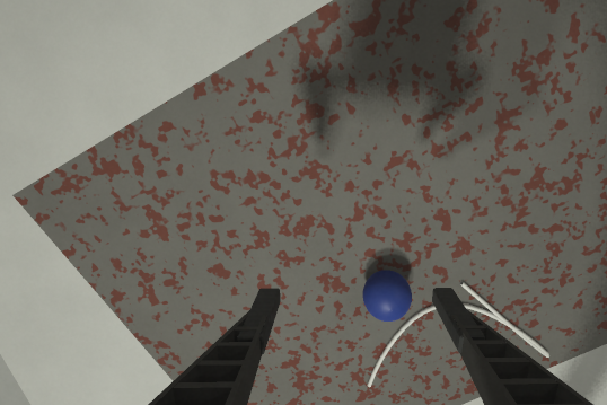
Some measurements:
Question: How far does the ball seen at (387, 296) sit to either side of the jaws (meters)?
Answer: 0.031 m right.

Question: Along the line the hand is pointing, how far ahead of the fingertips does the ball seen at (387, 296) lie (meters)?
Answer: 0.083 m.

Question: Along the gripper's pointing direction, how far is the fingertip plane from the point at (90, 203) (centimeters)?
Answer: 12.5 cm.

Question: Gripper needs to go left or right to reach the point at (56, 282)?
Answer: Left.

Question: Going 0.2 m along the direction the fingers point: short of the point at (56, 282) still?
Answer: No.

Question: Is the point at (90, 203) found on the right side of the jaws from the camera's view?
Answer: No.

